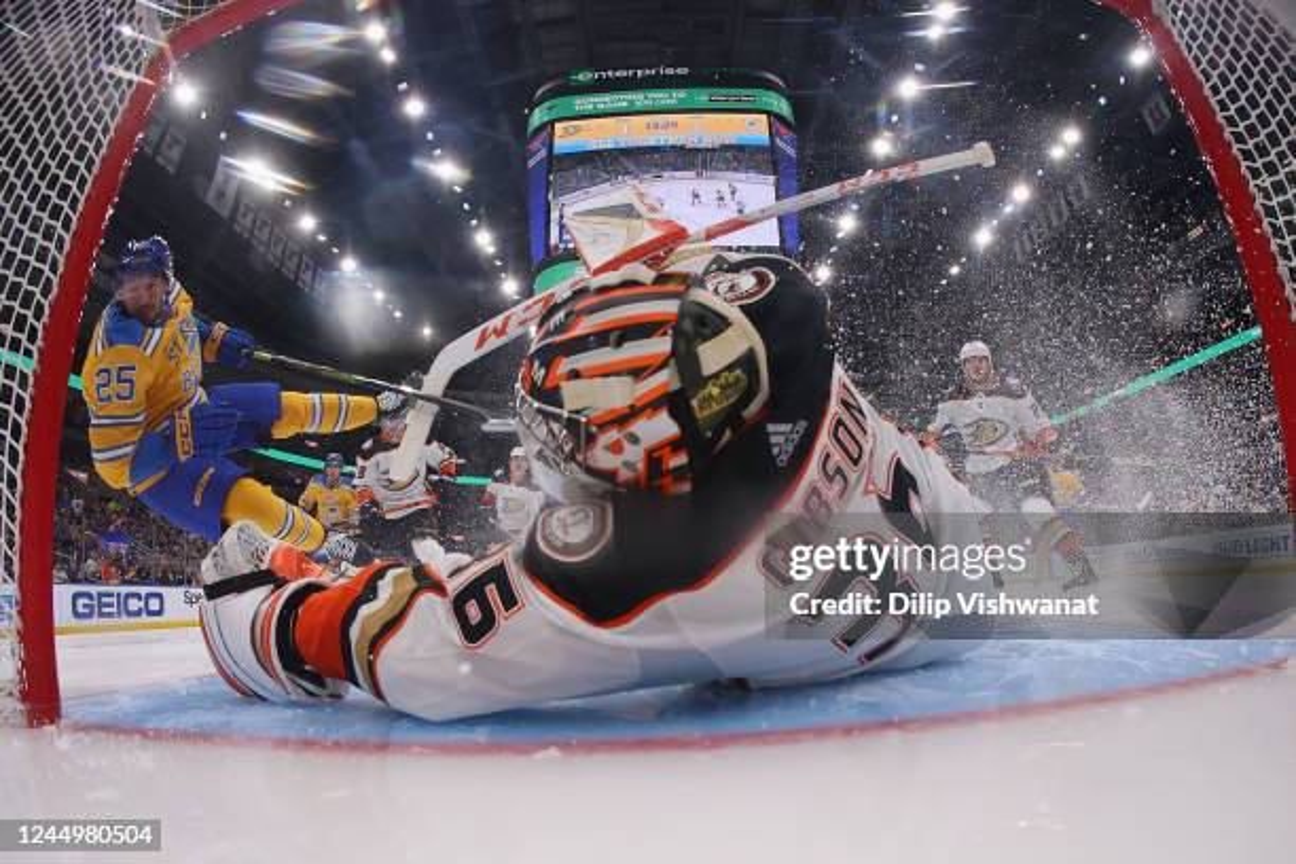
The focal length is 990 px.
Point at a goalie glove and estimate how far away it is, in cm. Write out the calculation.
Pixel: (257, 621)
Opposite edges: (225, 532), (286, 699)
Apparent size = √((286 - 225)² + (699 - 532)²) = 178 px
Actual size ≈ 28.9 cm
Distance from the camera = focal length × actual size / apparent size = 990 × 28.9 / 178 = 160.7 cm
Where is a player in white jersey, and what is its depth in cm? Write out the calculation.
Pixel: (634, 522)
Opposite edges: (221, 668), (901, 433)
Apparent size = √((901 - 221)² + (668 - 433)²) = 719 px
Actual size ≈ 100.3 cm
Distance from the camera = focal length × actual size / apparent size = 990 × 100.3 / 719 = 138.1 cm
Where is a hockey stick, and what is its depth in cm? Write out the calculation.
Pixel: (627, 257)
Opposite edges: (394, 456), (983, 142)
Apparent size = √((983 - 394)² + (456 - 142)²) = 667 px
Actual size ≈ 101.0 cm
Distance from the camera = focal length × actual size / apparent size = 990 × 101.0 / 667 = 149.9 cm
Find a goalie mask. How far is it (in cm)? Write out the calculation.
Pixel: (638, 386)
Opposite edges: (524, 443), (754, 329)
Apparent size = √((754 - 524)² + (443 - 329)²) = 257 px
Actual size ≈ 32.4 cm
Distance from the camera = focal length × actual size / apparent size = 990 × 32.4 / 257 = 124.8 cm
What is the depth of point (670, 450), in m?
1.264
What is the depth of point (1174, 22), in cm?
185.6
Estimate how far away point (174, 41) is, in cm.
171.1
